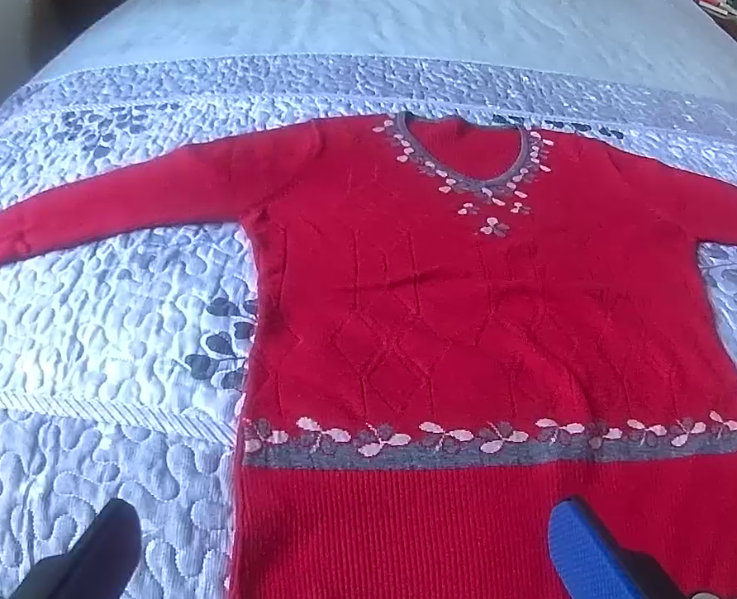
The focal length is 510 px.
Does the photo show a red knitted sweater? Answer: Yes.
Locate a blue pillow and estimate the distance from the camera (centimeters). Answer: This image doesn't seem to have a blue pillow in it.
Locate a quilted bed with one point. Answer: (32, 421)
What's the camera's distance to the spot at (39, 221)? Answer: 42.7 cm.
